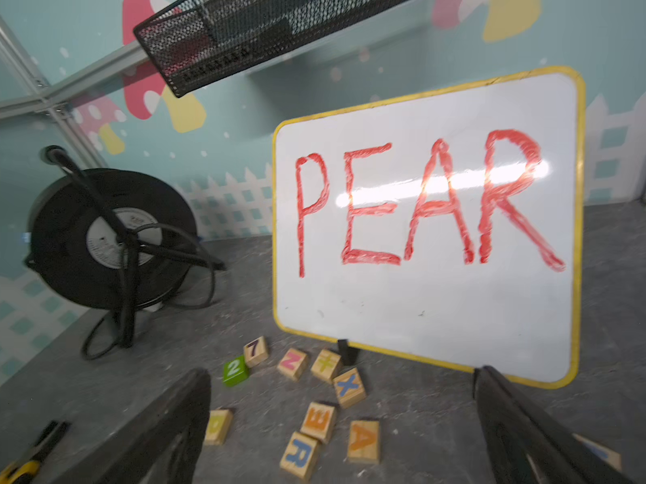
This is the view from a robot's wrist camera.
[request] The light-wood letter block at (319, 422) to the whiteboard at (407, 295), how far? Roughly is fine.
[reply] 6 inches
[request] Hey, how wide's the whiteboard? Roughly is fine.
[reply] 14 inches
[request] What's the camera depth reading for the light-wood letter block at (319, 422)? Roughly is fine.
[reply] 11 inches
